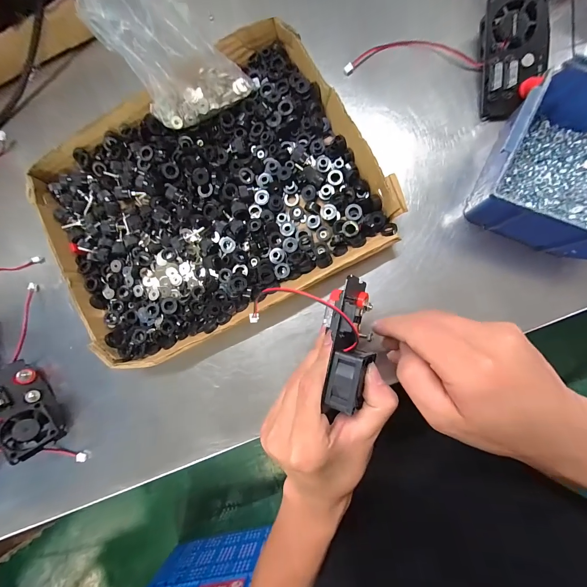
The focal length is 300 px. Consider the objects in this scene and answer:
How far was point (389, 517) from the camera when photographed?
0.306 metres

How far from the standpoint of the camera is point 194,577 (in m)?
0.893

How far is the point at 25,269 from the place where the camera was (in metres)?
0.337

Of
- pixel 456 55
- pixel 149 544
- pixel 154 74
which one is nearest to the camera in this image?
pixel 154 74

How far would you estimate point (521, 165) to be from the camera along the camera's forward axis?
27.7 centimetres

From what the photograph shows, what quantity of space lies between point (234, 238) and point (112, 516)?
59.12 inches

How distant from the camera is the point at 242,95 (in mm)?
293

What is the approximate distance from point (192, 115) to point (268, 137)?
0.265 feet

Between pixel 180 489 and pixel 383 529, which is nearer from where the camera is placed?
pixel 383 529

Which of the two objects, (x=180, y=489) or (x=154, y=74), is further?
(x=180, y=489)

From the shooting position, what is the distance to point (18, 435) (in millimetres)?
290

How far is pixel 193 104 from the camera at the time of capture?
0.289m

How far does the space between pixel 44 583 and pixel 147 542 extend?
0.436 meters

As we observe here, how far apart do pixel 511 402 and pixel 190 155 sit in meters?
0.330

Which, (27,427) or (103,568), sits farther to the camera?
(103,568)

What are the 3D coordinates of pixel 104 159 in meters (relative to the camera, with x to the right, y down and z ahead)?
(-0.201, -0.142, 0.314)

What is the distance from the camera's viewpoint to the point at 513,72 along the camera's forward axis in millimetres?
262

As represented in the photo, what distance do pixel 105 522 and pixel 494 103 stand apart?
1.723m

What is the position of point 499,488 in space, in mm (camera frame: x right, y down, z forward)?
(193, 183, 277)

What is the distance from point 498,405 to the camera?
170 millimetres

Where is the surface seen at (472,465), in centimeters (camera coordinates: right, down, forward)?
(17.8, 17.2, 29.5)

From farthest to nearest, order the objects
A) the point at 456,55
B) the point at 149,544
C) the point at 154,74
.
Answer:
the point at 149,544 > the point at 456,55 > the point at 154,74

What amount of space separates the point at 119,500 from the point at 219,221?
1483mm
